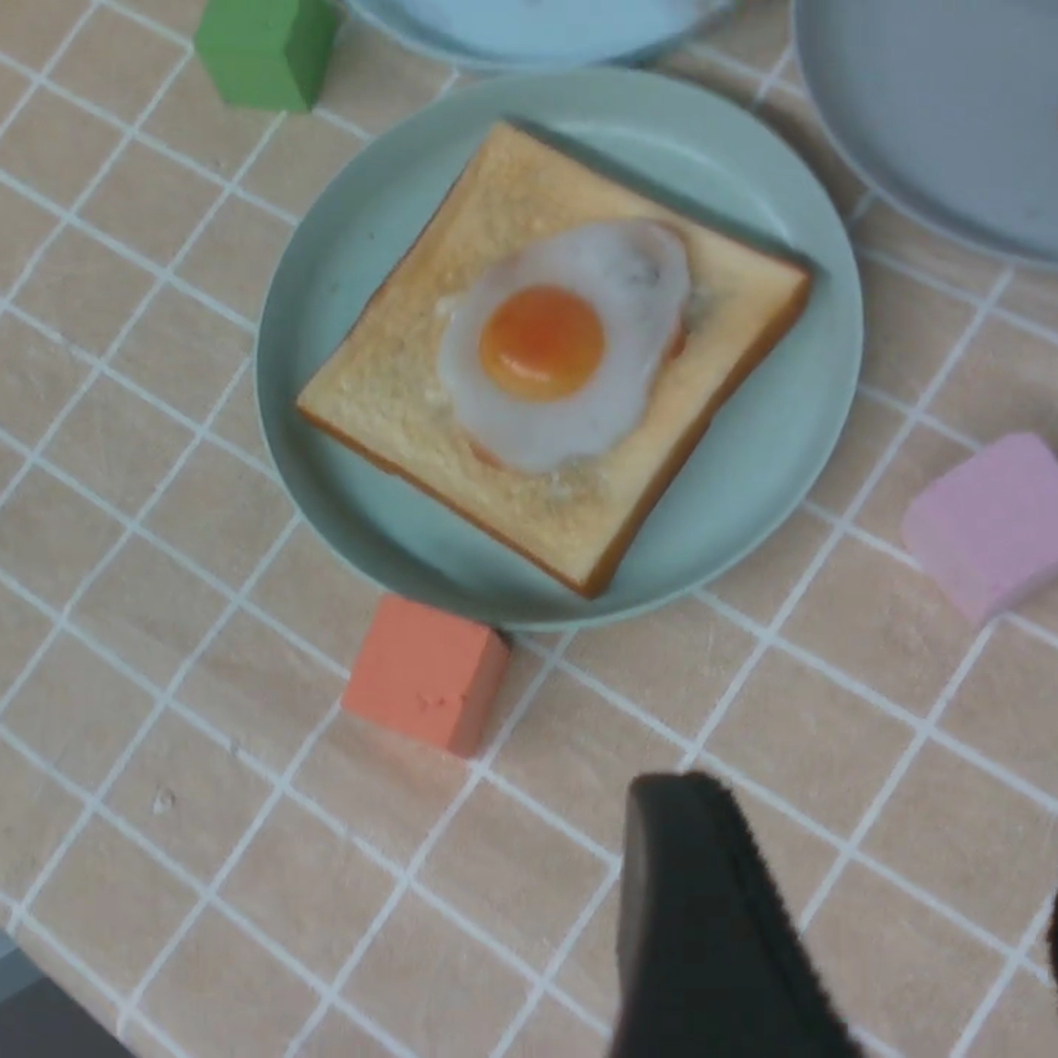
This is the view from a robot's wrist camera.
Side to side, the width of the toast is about 11.3cm.
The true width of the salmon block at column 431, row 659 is 4.1cm.
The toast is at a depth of 39.6cm.
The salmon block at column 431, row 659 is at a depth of 37.8cm.
